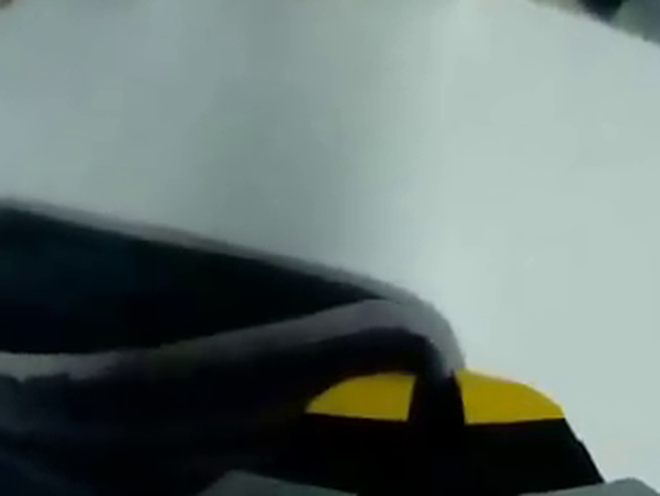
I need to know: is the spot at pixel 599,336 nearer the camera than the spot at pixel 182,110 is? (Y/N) Y
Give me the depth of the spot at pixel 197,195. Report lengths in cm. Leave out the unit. 23.5
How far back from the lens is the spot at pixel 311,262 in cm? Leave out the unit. 22.1
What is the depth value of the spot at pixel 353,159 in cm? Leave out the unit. 24.9
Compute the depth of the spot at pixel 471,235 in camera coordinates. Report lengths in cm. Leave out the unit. 23.1
